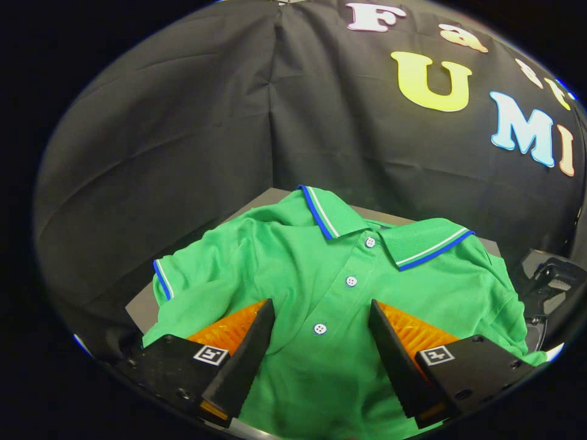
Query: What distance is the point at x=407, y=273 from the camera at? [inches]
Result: approx. 6.0 in
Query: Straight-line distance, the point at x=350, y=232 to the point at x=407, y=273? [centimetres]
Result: approx. 6.9 cm
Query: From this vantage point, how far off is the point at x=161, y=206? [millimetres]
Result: approx. 546 mm
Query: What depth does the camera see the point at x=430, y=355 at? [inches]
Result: approx. 2.0 in
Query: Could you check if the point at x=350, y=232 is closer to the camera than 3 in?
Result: no
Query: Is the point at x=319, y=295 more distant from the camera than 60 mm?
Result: yes
